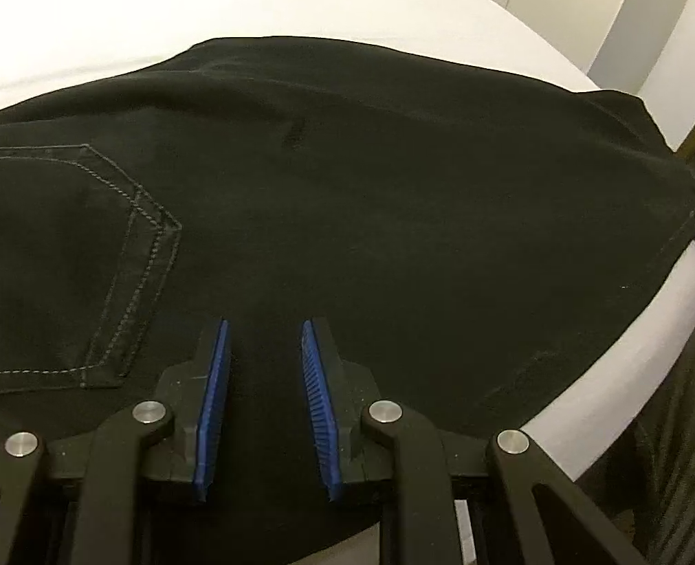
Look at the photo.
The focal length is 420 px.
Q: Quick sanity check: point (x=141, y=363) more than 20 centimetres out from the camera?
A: no
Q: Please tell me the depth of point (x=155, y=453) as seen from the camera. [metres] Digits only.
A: 0.067
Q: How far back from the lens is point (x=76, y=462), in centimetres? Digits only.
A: 6.0
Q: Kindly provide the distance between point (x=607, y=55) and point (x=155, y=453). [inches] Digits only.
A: 71.3
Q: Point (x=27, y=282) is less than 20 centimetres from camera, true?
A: yes
